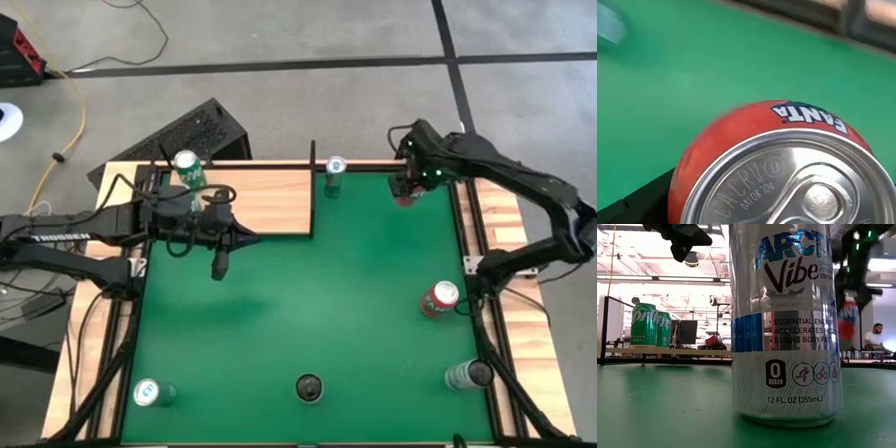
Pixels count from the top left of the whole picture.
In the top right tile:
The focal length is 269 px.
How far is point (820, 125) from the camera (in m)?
0.06
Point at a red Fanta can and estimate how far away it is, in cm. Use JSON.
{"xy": [791, 188], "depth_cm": 5.9}
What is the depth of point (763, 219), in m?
0.06
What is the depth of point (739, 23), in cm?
25.0
